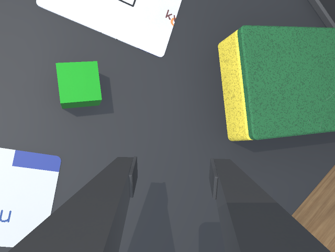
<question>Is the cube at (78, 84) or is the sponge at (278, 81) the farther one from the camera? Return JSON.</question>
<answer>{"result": "sponge"}</answer>
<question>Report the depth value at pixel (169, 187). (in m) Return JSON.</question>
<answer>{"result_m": 0.196}</answer>
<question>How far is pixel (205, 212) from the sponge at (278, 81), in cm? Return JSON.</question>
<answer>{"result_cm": 10.0}</answer>
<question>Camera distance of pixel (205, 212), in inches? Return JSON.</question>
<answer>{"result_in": 8.0}</answer>
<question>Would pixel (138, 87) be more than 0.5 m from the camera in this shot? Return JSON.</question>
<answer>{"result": false}</answer>
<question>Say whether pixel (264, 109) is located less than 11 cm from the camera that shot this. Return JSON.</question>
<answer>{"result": false}</answer>
